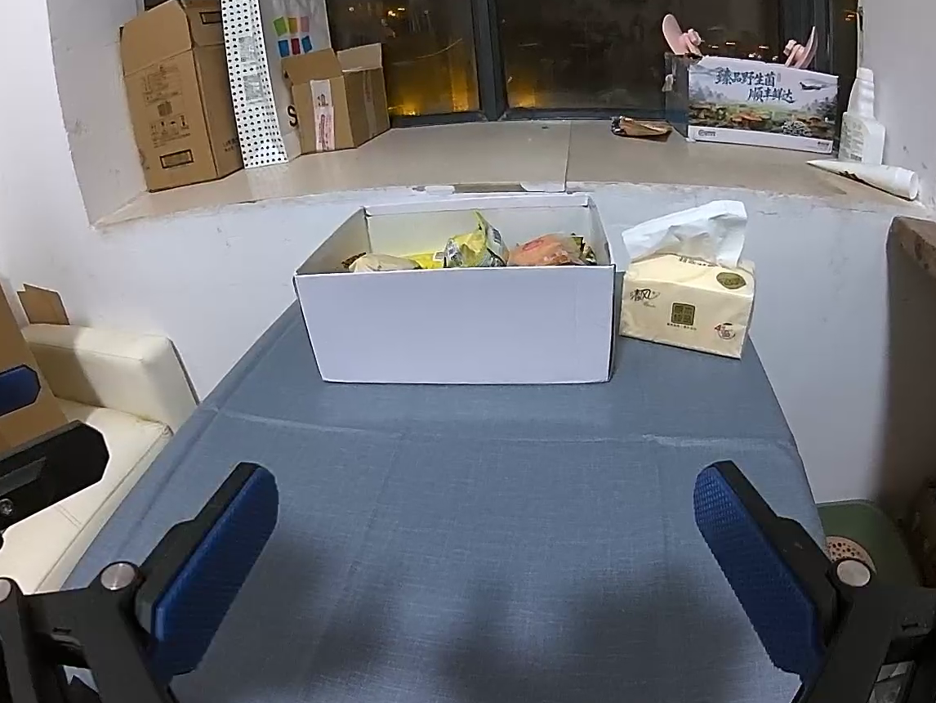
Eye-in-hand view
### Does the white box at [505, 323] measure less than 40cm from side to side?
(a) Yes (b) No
a

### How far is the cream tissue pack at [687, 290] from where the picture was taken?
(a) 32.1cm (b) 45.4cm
b

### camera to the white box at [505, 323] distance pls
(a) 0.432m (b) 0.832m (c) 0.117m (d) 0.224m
a

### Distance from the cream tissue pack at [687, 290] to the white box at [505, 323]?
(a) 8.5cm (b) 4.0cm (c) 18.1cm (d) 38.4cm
c

